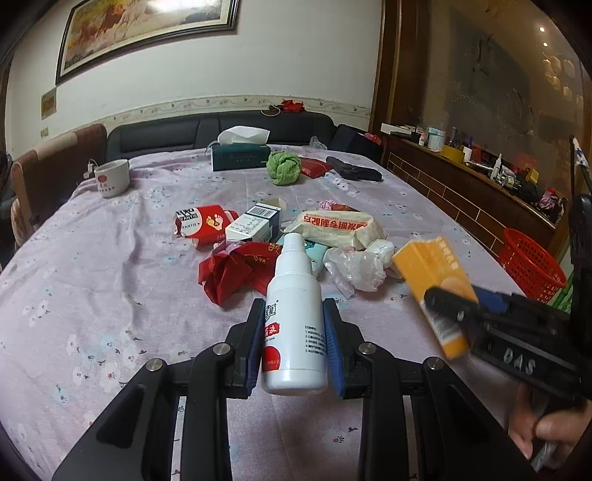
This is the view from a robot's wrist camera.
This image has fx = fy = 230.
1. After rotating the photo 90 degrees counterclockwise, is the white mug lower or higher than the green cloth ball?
lower
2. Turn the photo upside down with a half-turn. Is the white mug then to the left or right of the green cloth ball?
right
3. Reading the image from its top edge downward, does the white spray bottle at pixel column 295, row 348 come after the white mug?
yes
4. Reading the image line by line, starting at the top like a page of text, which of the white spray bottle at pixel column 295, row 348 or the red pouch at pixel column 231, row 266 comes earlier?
the red pouch
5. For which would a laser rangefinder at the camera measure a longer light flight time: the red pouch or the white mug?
the white mug
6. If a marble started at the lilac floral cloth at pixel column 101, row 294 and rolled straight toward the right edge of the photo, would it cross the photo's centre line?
yes
